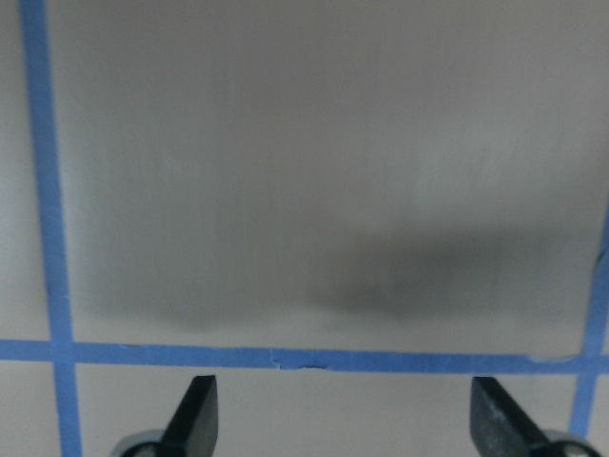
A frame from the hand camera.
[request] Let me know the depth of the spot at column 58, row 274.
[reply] 20.3 centimetres
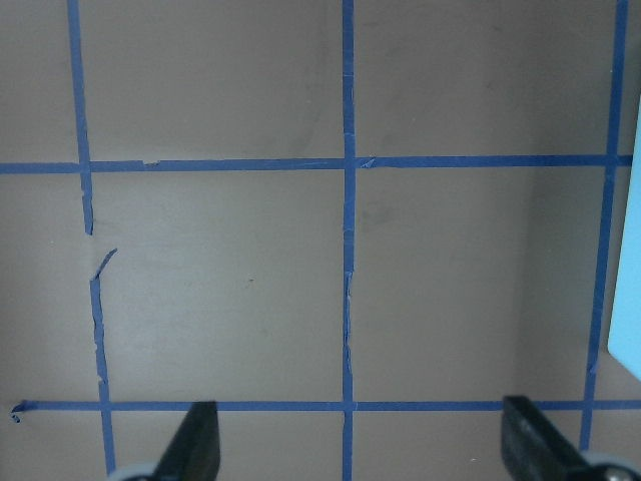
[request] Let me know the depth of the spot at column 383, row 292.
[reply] 44.6 centimetres
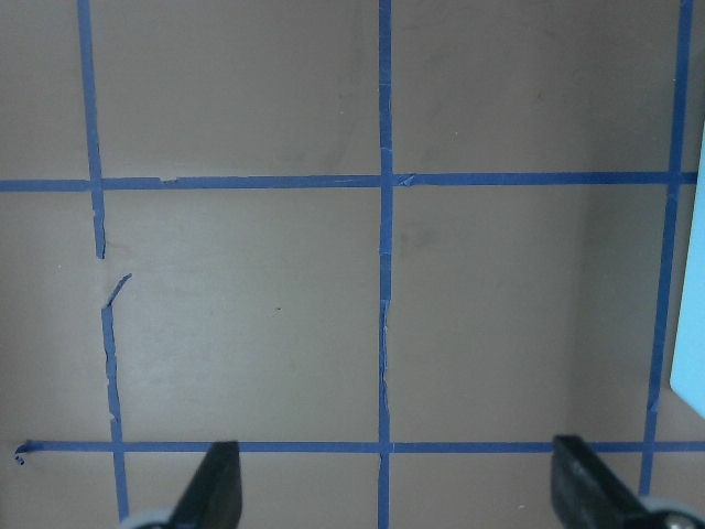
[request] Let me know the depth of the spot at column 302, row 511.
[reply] 48.0 centimetres
